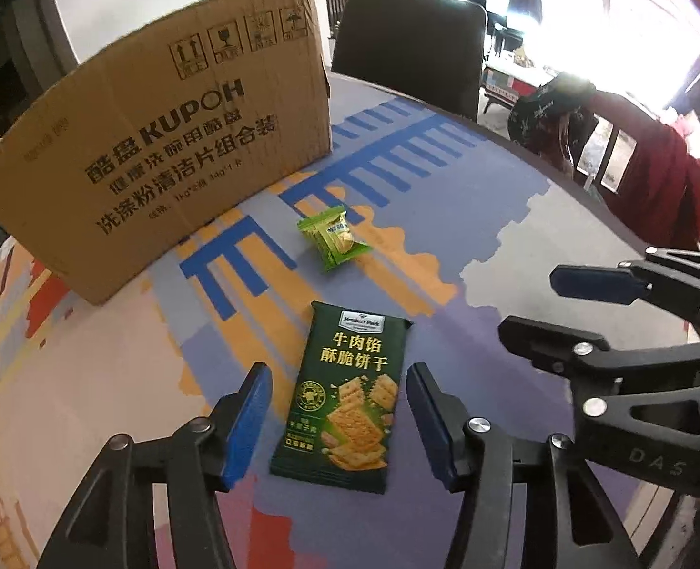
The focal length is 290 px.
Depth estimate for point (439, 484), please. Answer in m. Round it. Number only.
0.11
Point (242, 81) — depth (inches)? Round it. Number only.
5
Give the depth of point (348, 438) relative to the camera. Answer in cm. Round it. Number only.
11
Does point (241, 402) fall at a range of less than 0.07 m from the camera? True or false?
False
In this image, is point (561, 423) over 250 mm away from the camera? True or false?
False
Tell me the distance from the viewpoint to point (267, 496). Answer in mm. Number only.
108
